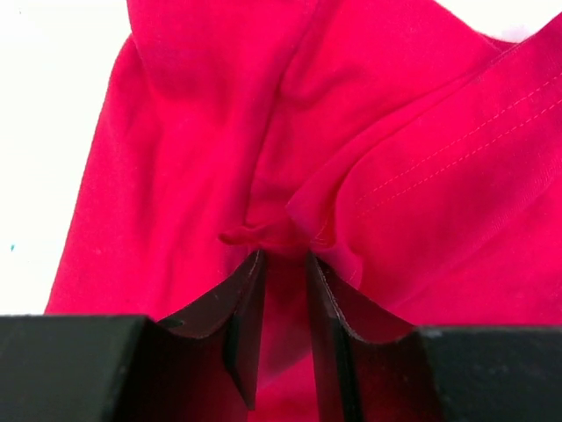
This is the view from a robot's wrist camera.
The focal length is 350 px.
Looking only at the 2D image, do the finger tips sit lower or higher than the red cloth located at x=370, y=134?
lower
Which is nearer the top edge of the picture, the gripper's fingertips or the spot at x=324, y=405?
the gripper's fingertips
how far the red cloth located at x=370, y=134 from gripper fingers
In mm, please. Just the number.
62
